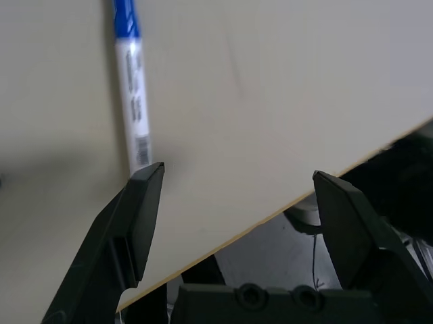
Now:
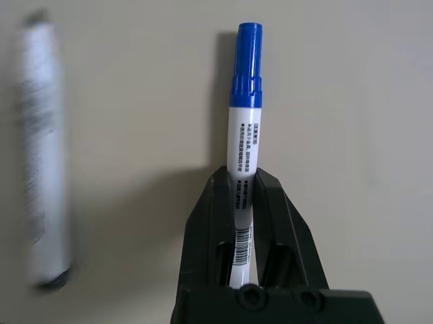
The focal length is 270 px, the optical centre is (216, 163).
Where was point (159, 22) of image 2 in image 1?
out of view
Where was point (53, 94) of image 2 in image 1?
out of view
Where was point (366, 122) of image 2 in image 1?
[241, 52]
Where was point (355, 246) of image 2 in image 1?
[242, 149]
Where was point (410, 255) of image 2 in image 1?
[281, 155]
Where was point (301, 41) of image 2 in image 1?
out of view
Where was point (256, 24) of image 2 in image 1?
out of view
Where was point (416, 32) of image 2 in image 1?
out of view
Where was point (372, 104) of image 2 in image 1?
[244, 38]
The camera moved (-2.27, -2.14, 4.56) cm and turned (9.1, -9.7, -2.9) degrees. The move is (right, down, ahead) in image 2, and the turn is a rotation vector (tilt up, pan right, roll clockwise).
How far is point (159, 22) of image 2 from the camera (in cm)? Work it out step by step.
Same point in image 1: out of view, so can't triangulate
Depth: about 10.9 cm
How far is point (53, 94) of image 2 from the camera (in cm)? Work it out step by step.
Same point in image 1: out of view, so can't triangulate
Depth: about 11.3 cm
